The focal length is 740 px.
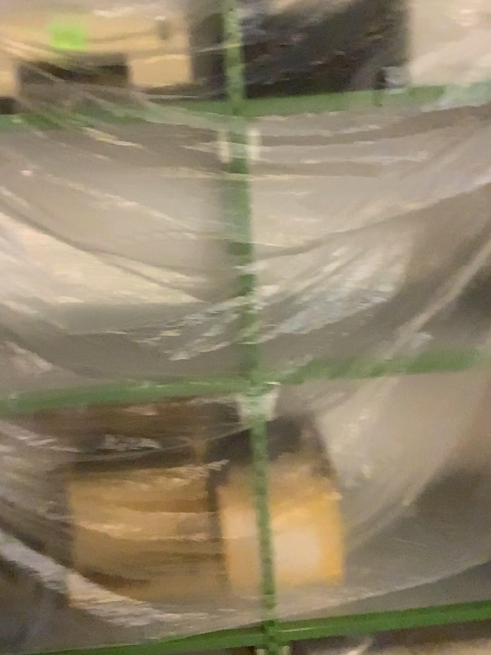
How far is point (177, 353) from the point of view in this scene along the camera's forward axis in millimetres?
1724

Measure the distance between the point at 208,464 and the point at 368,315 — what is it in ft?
1.76

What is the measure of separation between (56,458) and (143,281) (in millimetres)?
486

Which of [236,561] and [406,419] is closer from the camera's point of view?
[406,419]

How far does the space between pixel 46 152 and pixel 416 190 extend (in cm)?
82

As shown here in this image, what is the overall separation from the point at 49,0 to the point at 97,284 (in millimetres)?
612

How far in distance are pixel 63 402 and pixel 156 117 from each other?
0.71m

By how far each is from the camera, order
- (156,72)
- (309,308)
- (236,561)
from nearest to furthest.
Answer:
(156,72)
(309,308)
(236,561)

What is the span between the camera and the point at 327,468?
71.0 inches

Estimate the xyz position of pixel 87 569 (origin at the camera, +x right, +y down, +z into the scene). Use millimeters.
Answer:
(-412, 628, 1948)

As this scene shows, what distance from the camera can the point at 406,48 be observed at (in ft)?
5.44

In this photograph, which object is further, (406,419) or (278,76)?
(406,419)

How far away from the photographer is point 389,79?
165 centimetres

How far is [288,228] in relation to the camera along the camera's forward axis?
1.61 metres

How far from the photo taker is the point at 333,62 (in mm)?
1615

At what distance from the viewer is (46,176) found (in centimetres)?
158

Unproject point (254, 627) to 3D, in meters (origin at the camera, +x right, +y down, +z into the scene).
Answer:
(0.02, 0.83, 2.08)

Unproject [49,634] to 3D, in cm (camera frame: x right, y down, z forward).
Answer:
(-55, 86, 211)

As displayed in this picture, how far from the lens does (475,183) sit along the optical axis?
1.63m

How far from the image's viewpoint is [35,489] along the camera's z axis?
1812mm

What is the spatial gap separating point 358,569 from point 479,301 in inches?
30.9

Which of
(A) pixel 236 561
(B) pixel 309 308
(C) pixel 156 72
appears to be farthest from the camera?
(A) pixel 236 561
